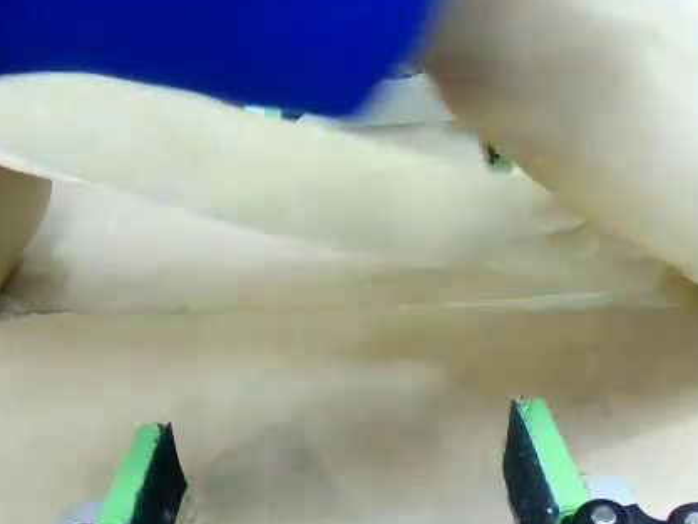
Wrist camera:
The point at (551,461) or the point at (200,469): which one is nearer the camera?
the point at (551,461)
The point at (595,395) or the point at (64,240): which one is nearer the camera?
the point at (595,395)
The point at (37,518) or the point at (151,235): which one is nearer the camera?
the point at (37,518)
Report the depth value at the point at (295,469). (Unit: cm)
approx. 26.7 cm
